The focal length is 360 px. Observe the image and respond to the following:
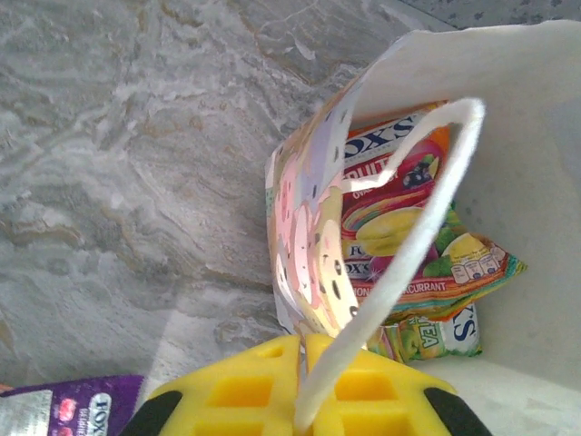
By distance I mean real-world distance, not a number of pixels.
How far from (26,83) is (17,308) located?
0.658 feet

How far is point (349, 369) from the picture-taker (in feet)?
0.228

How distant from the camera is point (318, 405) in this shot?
58 mm

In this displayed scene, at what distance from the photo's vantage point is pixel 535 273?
9.90 inches

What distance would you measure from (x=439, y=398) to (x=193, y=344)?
327mm

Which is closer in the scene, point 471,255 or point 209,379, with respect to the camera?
point 209,379

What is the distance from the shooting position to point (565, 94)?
20.3cm

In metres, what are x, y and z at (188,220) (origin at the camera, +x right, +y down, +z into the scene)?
(-0.106, 0.002, 0.355)

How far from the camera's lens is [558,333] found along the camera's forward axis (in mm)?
234

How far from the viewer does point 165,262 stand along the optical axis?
34.6cm

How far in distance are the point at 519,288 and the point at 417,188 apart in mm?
118

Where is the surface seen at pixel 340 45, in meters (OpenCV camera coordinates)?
(0.055, -0.209, 0.428)

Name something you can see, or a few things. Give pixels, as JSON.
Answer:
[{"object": "cord handle", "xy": [409, 258]}]

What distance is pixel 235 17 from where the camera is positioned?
0.388m

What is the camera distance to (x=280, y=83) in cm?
39.9

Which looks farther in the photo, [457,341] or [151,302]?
[151,302]

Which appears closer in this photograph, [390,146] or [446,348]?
[390,146]

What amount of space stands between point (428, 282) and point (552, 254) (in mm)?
94
